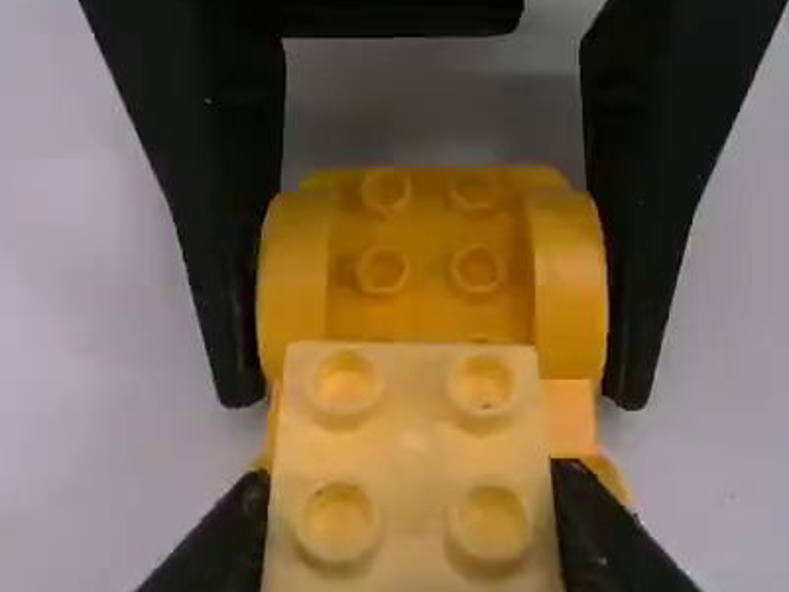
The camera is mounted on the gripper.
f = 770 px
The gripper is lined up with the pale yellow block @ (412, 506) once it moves 0.0 cm left and 0.8 cm up.
